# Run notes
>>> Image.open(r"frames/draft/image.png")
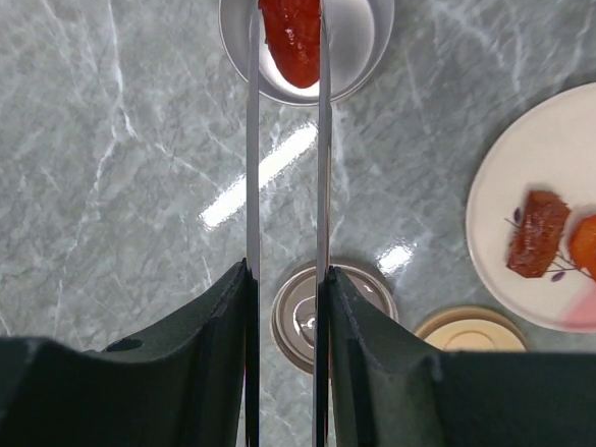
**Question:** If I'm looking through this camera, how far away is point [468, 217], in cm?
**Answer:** 32.7

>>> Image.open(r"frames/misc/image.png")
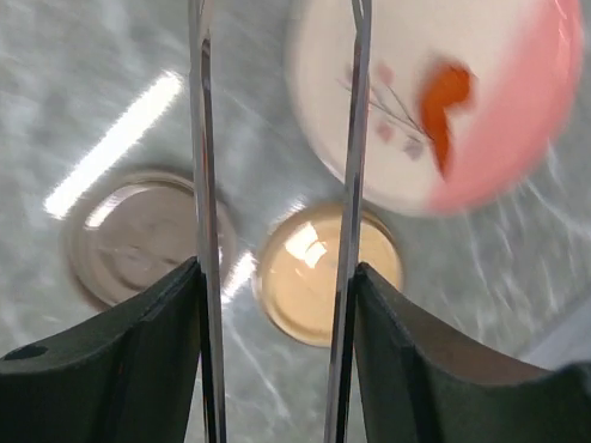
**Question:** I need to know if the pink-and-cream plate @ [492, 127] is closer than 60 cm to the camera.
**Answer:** Yep.

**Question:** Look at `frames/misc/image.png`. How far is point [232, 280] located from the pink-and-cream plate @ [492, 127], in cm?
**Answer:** 22.4

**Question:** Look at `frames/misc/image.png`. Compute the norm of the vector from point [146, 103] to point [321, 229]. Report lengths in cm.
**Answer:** 14.8

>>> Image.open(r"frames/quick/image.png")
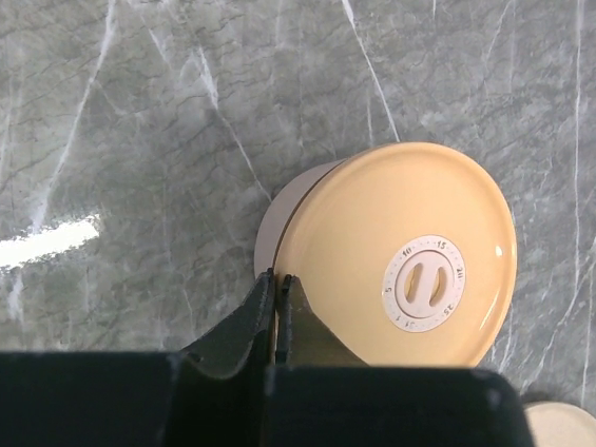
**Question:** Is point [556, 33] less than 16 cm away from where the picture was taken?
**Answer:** Nope.

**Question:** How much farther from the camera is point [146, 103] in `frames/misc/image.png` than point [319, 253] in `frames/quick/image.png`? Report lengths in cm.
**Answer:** 16.1

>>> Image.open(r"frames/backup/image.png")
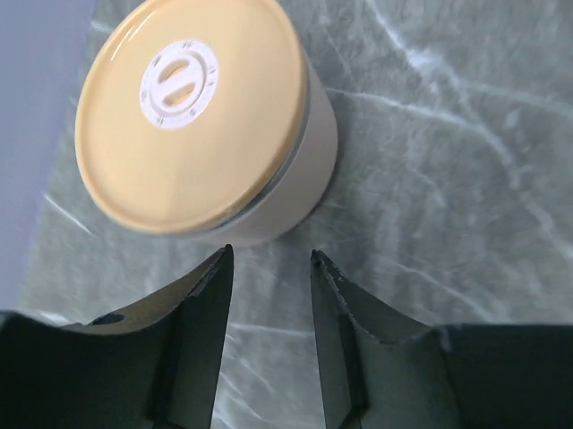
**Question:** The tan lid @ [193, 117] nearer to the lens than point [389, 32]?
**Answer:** Yep.

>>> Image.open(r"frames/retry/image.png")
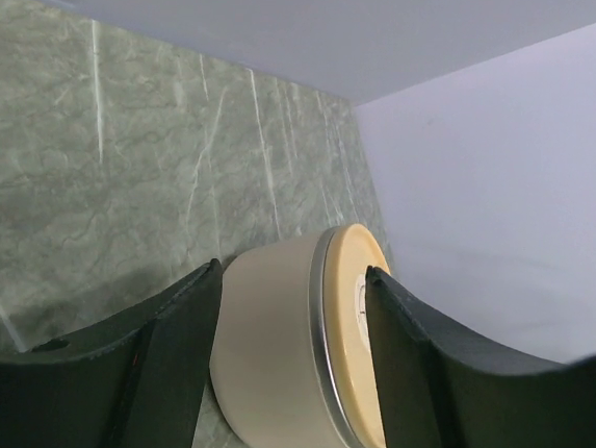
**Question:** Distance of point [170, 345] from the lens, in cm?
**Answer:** 9.7

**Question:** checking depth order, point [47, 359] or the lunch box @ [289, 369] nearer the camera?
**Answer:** point [47, 359]

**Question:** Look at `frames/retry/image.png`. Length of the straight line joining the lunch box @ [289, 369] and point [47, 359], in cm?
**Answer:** 12.1

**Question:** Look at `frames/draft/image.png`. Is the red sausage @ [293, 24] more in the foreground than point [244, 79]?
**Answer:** Yep.

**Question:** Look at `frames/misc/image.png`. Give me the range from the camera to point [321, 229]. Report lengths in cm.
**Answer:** 34.2

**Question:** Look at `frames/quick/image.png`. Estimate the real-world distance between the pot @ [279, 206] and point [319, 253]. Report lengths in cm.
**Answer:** 7.6

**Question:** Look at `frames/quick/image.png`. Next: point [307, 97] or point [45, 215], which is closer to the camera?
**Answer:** point [45, 215]

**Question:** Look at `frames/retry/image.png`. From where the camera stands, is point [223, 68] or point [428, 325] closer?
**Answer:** point [428, 325]

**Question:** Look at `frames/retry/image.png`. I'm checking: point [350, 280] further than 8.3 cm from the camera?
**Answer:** Yep.

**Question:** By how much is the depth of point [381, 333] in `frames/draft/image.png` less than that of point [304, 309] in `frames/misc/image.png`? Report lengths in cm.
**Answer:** 27.9

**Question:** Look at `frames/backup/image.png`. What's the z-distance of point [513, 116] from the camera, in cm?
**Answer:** 16.5

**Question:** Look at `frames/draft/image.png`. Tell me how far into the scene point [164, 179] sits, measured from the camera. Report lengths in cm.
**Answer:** 36.4

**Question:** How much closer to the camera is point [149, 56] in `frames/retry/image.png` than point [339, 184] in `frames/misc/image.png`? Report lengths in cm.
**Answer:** 13.5

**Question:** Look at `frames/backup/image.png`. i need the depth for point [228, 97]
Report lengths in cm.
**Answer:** 14.1

